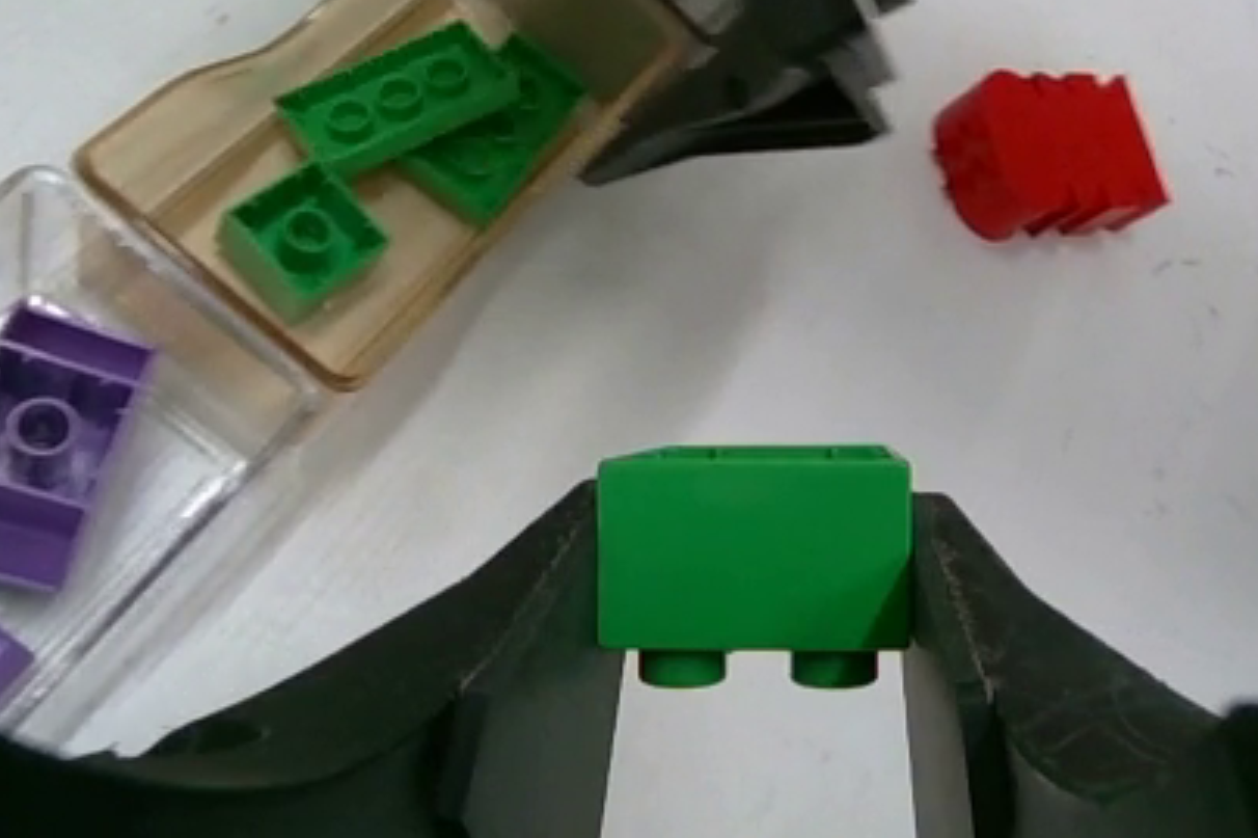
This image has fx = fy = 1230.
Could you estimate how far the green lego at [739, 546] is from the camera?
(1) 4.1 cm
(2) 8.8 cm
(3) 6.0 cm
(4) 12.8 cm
(4)
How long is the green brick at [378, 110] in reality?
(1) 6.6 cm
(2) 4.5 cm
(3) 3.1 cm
(1)
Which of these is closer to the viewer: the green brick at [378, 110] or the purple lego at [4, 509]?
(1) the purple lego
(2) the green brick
(1)
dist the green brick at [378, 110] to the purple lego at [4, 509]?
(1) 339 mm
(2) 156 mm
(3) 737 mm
(2)
